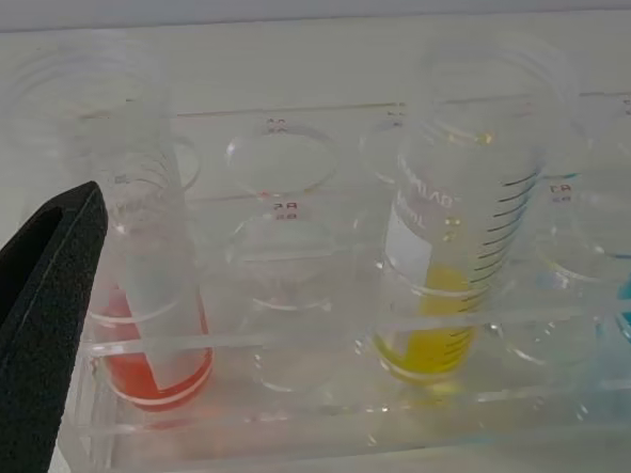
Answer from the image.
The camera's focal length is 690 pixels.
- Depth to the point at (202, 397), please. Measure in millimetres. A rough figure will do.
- 219 mm
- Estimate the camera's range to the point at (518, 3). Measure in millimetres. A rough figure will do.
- 405 mm
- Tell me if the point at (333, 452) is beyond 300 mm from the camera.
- nope
